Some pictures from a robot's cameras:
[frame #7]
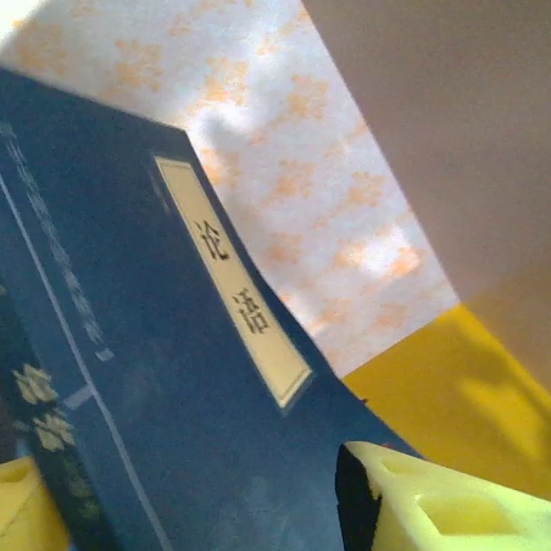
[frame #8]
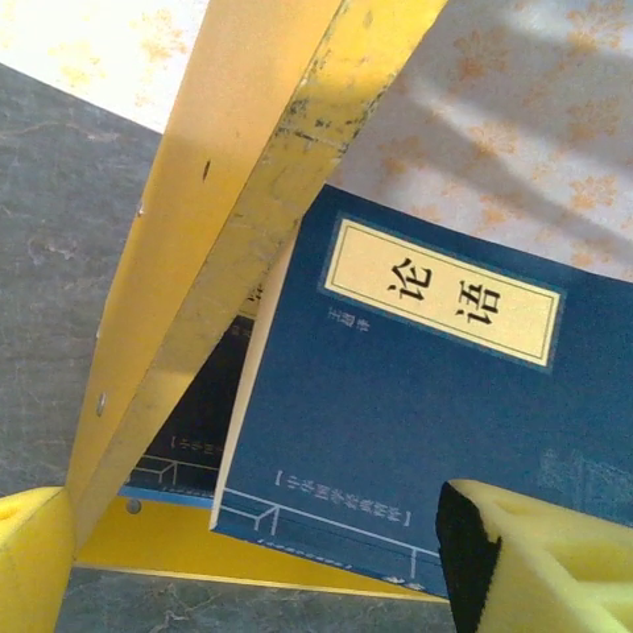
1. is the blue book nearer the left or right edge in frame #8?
right
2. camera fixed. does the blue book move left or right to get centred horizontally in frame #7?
right
